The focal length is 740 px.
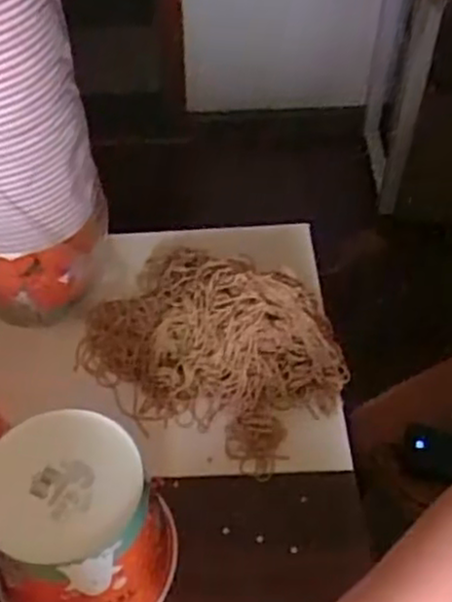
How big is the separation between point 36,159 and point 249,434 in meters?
0.34

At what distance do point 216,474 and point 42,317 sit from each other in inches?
10.59

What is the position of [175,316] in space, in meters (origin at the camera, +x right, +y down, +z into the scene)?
(-0.054, 0.017, 0.797)

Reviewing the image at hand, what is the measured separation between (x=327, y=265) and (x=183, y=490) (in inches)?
17.98

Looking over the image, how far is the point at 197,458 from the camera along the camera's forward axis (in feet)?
2.47

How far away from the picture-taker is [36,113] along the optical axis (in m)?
0.67

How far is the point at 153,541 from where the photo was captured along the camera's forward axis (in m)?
0.60

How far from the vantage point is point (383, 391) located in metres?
1.20

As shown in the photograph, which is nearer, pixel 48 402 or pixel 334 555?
pixel 334 555

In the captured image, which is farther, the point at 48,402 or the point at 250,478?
the point at 48,402

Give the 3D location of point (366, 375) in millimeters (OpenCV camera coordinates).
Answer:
(220, 118, 1190)

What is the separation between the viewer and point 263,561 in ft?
2.21

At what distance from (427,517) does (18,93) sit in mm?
476

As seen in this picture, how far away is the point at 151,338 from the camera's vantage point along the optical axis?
0.79m

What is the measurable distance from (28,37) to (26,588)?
0.45m

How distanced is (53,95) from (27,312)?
0.27 meters

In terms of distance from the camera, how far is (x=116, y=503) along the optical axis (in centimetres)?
56.7

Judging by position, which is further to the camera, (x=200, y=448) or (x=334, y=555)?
(x=200, y=448)

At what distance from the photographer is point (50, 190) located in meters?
0.71

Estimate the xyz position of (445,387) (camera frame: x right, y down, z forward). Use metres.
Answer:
(0.335, 0.133, 1.169)

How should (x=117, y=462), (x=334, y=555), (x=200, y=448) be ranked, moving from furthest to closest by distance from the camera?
(x=200, y=448), (x=334, y=555), (x=117, y=462)

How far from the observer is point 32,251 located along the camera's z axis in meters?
0.74

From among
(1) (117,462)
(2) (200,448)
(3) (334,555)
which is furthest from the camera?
(2) (200,448)
